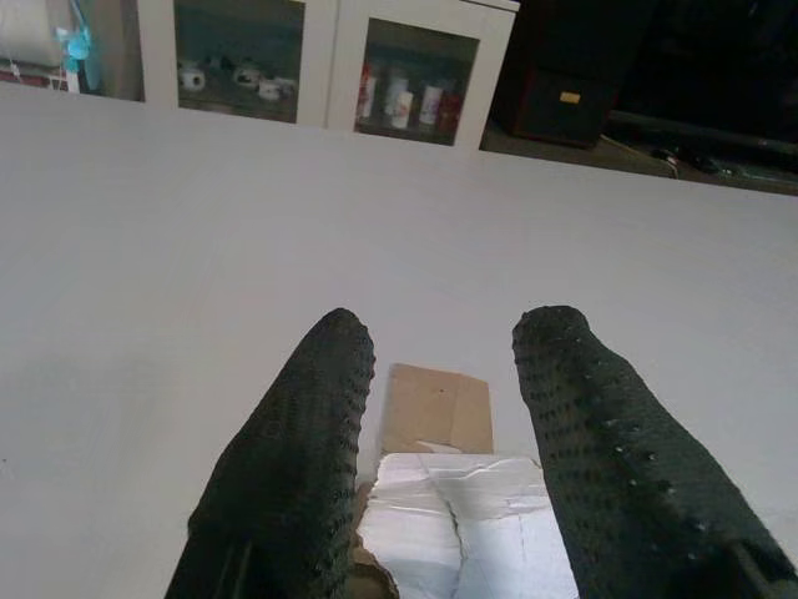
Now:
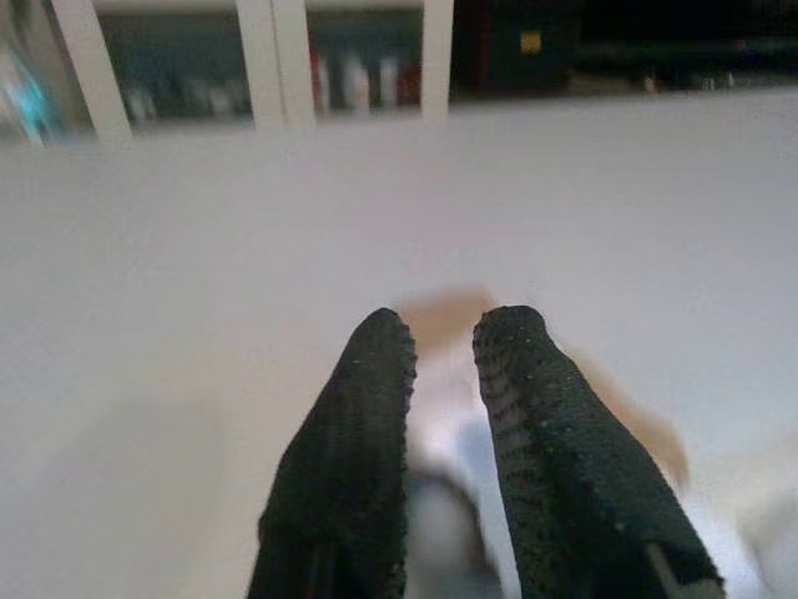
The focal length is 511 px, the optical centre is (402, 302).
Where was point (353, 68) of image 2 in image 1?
[400, 86]
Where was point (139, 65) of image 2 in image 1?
[198, 38]
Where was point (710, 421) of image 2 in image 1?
hidden
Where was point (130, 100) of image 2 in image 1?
[182, 71]
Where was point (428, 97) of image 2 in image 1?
[464, 129]
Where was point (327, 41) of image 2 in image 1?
[381, 55]
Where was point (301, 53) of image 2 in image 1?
[354, 61]
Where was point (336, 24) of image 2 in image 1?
[392, 42]
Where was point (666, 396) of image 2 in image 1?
hidden
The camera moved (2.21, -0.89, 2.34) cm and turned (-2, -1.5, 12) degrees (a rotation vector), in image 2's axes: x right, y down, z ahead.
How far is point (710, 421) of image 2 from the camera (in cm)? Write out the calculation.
Same point in image 1: hidden, so can't triangulate
Depth by eye ≈ 21.5 cm
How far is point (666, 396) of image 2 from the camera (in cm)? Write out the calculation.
Same point in image 1: hidden, so can't triangulate
Depth by eye ≈ 22.9 cm
